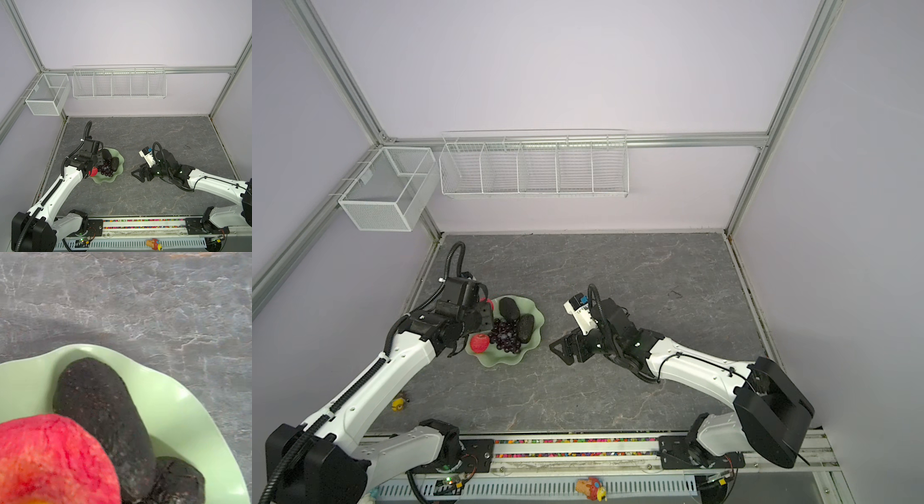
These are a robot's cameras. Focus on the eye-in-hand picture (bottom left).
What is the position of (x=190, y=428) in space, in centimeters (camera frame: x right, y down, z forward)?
(4.3, 3.5, 22.2)

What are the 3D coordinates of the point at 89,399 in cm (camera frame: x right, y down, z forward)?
(-2.3, 1.2, 17.4)

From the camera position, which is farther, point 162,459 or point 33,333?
point 33,333

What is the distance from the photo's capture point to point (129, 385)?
0.216m

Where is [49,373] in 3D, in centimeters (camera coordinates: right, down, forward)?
(-5.4, -0.4, 19.4)

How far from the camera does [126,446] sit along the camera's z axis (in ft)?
0.569

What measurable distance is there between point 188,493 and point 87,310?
178mm

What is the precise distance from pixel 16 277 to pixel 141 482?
21.4 cm

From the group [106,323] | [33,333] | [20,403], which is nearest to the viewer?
[20,403]

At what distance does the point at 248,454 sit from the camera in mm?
303

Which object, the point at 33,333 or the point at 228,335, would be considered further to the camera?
the point at 228,335

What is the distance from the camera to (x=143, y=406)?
0.224 meters

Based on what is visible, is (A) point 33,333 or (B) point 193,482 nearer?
(B) point 193,482

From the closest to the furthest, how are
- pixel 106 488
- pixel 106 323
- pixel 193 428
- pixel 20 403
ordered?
pixel 106 488 → pixel 20 403 → pixel 193 428 → pixel 106 323

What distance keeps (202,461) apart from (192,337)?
0.437 feet

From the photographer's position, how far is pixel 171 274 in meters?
0.329

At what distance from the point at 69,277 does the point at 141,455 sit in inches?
7.49

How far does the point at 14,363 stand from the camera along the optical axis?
0.179 metres

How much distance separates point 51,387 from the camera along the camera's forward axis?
20.0 centimetres

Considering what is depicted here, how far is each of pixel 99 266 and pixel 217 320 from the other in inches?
5.08

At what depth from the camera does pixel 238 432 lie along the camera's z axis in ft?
1.003

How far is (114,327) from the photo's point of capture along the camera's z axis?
0.950 ft

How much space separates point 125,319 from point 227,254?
136 mm
